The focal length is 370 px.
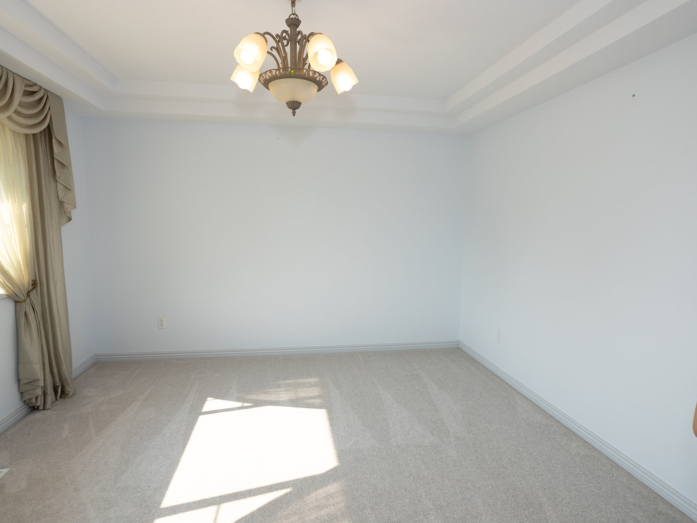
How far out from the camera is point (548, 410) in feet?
9.68

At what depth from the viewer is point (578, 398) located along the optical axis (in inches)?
106

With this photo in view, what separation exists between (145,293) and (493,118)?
3879 mm

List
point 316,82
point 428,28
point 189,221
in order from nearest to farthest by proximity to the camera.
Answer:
1. point 316,82
2. point 428,28
3. point 189,221

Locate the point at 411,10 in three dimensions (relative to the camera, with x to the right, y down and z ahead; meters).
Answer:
(0.35, -1.42, 2.09)

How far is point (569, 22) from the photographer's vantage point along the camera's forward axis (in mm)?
2059

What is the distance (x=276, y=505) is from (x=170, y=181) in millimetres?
3074

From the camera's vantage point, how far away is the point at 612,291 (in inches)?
94.7

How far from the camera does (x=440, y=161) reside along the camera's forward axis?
417cm

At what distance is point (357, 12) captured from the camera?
2117 mm

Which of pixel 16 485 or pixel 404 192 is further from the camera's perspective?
pixel 404 192

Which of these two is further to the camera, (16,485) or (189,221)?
(189,221)

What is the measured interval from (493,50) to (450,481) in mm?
2812

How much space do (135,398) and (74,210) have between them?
1810 mm

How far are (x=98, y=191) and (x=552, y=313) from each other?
4.28 meters

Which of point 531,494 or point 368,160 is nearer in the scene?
point 531,494

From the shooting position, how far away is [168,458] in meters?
2.33

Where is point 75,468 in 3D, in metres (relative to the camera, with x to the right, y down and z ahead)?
(-1.65, 1.25, 2.22)

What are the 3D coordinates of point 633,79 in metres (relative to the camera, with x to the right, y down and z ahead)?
(1.72, -1.10, 2.24)

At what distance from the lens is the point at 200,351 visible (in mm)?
3959

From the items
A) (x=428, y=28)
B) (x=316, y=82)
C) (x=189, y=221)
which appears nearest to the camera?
(x=316, y=82)

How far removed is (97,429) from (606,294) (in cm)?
364

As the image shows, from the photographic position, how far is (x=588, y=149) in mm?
2549
